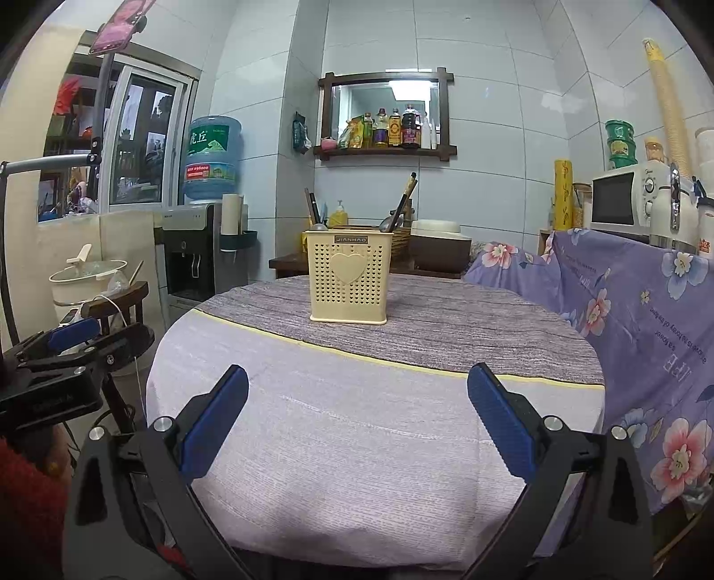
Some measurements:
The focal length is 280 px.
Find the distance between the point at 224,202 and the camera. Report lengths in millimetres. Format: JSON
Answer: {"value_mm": 972}
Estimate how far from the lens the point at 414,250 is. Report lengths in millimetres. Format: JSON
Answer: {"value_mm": 1004}
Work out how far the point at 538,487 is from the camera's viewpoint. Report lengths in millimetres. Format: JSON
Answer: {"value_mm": 41}
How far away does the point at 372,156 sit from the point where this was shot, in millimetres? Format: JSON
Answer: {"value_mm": 1383}
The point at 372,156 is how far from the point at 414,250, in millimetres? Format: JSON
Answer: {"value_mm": 705}
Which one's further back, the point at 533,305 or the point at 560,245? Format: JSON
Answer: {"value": "point at 560,245"}
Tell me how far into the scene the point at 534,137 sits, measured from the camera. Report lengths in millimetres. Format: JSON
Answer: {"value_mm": 1110}
